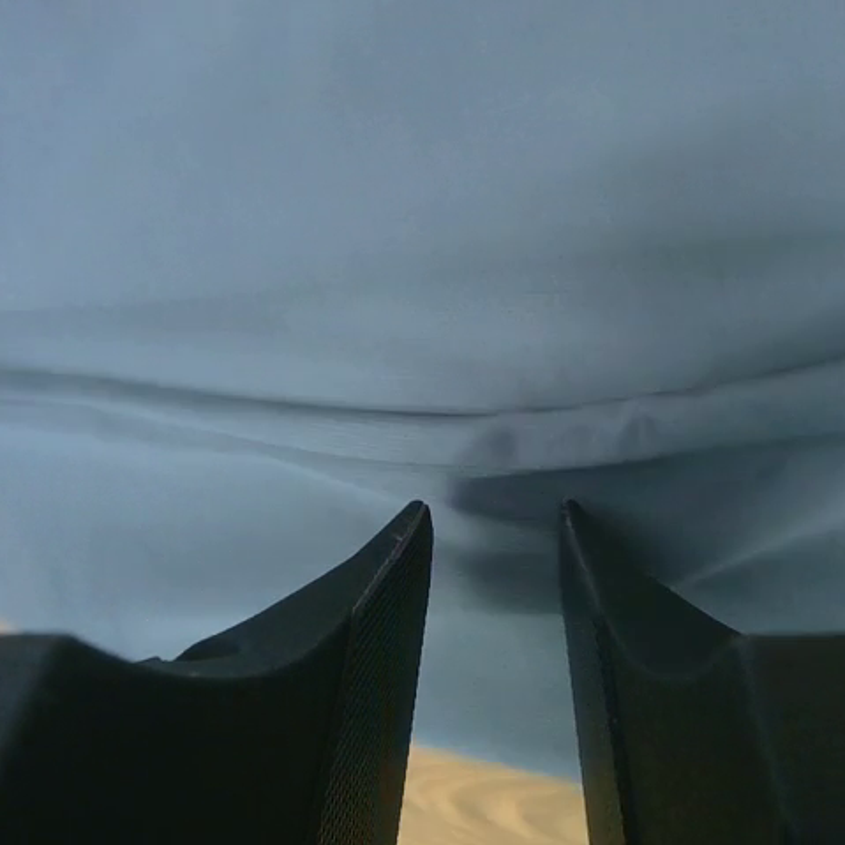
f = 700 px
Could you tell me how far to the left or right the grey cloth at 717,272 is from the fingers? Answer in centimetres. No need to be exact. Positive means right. 4
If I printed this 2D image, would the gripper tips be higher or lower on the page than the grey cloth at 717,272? lower
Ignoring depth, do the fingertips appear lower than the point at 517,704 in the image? no
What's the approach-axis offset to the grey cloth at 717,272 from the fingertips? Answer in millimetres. 21
